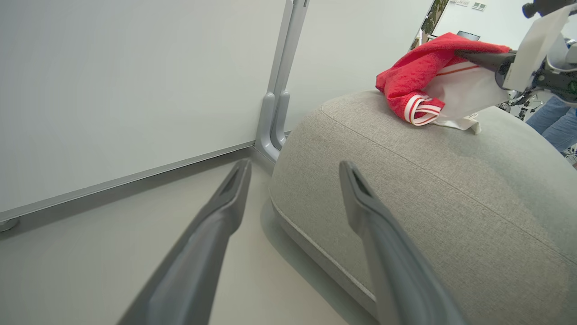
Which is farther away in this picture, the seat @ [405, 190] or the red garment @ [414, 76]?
red garment
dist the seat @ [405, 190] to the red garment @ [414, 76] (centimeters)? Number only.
17.8
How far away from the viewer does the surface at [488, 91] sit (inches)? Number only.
11.8
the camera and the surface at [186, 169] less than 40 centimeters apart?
No
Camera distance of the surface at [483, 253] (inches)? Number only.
9.5
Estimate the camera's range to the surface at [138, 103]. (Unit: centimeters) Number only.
39.2
